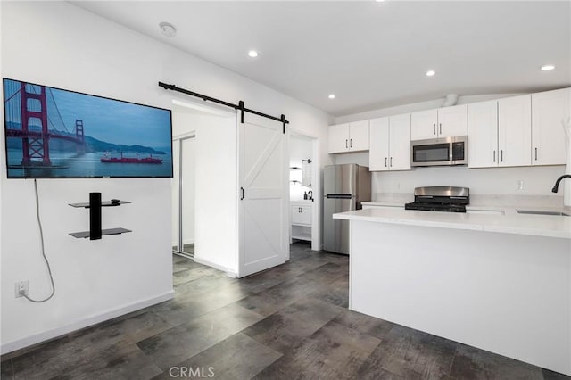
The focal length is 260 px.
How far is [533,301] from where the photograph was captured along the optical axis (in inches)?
72.4

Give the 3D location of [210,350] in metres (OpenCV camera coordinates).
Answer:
(-0.56, 1.19, 1.96)

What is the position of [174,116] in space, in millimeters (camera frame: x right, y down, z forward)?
(-2106, -1395, 5000)

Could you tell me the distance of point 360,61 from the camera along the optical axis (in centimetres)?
316

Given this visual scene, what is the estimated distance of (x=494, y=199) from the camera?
161 inches

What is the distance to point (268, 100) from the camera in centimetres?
399

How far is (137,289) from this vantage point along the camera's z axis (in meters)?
2.61

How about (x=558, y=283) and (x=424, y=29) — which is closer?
(x=558, y=283)

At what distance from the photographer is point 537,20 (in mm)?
2359

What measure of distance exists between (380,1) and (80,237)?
311cm

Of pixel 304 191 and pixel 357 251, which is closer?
pixel 357 251

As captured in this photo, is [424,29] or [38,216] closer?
[38,216]

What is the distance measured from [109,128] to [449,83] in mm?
4283

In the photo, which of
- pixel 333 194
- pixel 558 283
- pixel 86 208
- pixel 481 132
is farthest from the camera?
pixel 333 194

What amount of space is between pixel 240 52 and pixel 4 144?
2.22 m

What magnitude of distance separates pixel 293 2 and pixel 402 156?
10.6ft

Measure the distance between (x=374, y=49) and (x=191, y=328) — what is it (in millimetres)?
3314

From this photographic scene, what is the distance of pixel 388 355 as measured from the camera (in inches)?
75.5

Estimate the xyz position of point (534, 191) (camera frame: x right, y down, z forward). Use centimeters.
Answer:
(364, 2, 385)

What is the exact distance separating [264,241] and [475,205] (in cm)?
326

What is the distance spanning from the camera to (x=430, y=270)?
2.22m

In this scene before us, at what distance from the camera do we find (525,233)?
62.7 inches

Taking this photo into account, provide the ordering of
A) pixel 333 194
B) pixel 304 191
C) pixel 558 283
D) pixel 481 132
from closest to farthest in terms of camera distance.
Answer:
pixel 558 283 → pixel 481 132 → pixel 333 194 → pixel 304 191
